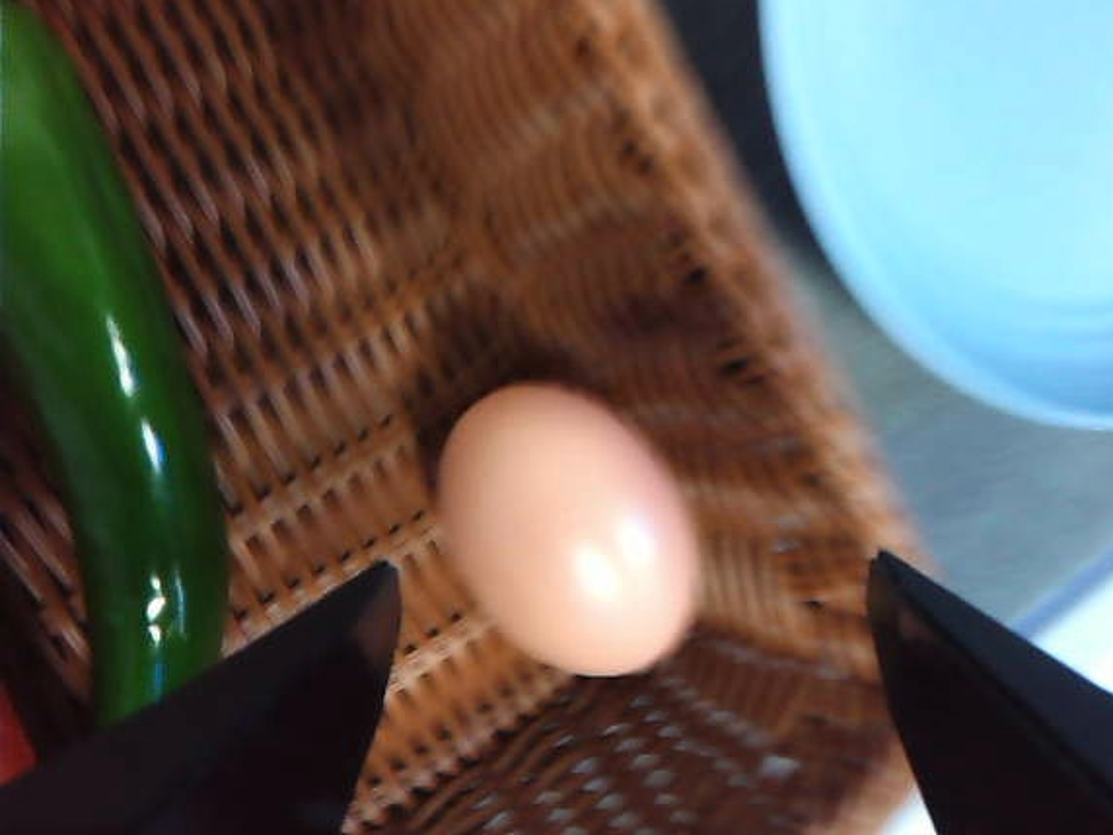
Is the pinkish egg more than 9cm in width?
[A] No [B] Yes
A
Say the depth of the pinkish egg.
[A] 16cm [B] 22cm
A
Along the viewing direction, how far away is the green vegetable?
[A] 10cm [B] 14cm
B
